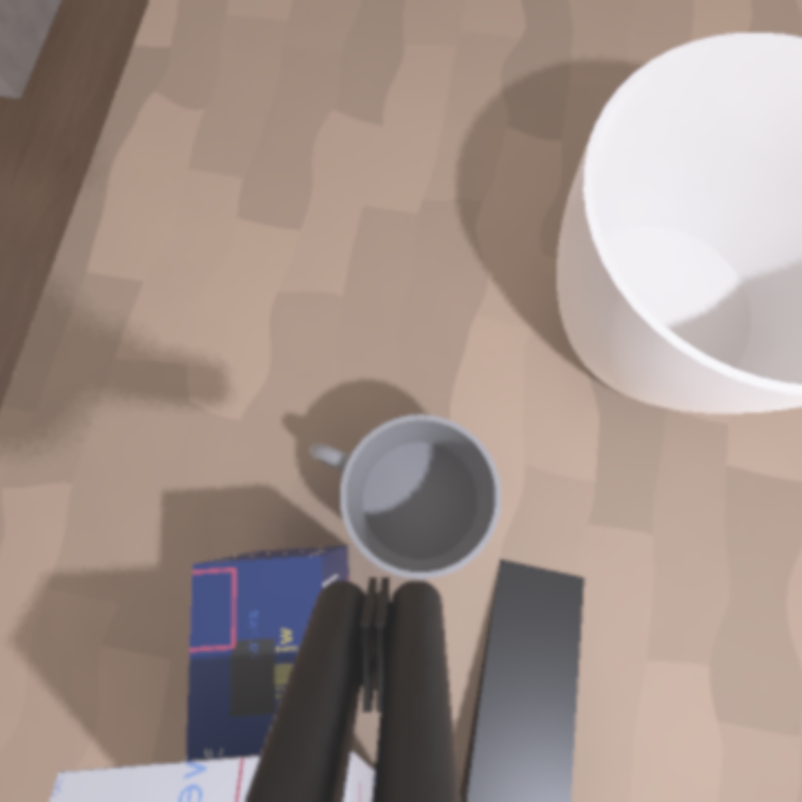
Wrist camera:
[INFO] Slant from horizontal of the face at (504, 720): 12°
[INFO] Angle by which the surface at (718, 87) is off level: 86°
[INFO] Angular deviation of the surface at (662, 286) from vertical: 90°
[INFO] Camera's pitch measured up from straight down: 13°
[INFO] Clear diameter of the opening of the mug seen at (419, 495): 9 centimetres
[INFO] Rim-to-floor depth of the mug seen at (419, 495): 9 centimetres
